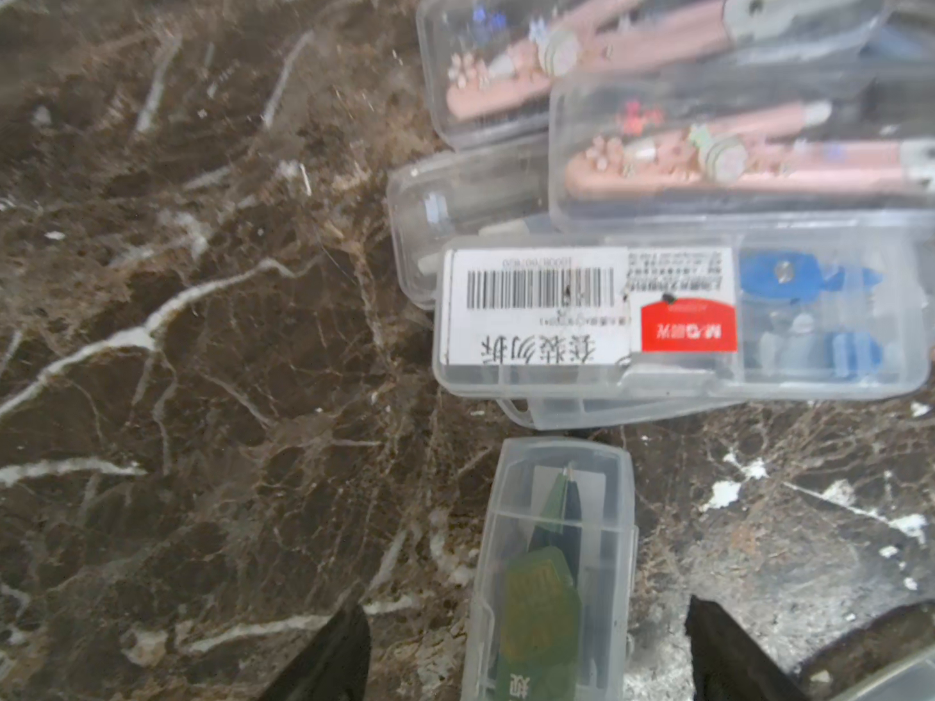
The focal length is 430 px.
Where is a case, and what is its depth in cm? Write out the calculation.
Position in the image: (593, 532)
Opposite edges: (471, 599), (626, 614)
Size in the image = sqrt((626 - 471)^2 + (614 - 599)^2) = 156 px
Physical size: about 4.9 cm
Distance from the camera = focal length * physical size / size in the image = 430 * 4.9 / 156 = 13.5 cm
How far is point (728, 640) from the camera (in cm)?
7.9
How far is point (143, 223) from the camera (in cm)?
16.7
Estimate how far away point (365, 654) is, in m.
0.094
